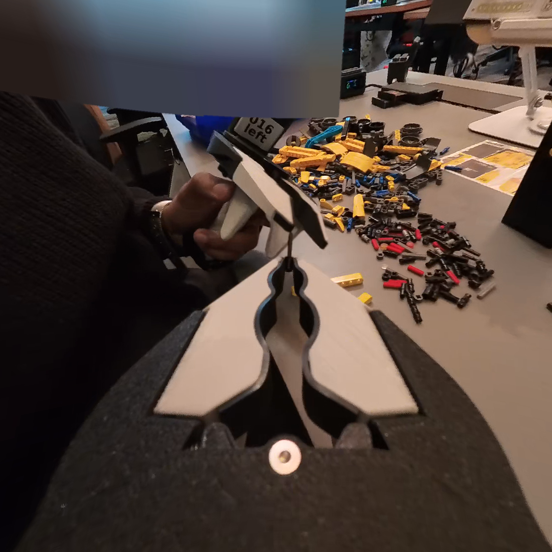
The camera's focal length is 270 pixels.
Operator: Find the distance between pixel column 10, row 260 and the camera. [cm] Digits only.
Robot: 16
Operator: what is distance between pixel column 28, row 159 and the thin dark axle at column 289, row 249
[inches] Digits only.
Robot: 7
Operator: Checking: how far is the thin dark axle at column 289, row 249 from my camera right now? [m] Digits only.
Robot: 0.17
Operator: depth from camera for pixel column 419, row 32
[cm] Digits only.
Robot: 193
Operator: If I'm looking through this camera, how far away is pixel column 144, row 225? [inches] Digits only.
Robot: 13
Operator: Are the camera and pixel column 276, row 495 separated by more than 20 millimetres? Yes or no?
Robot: Yes.
